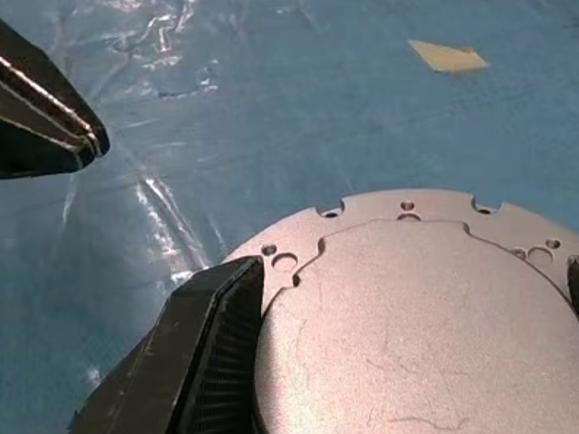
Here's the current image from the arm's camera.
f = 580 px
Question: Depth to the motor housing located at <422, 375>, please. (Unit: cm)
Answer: 8.4 cm

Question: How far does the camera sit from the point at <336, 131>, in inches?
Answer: 8.1 in

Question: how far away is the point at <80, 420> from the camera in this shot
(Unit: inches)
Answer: 2.7 in

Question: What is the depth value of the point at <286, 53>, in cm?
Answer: 24.6 cm

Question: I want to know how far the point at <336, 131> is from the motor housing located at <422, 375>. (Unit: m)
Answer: 0.134 m

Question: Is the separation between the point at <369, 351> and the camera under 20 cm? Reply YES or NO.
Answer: YES

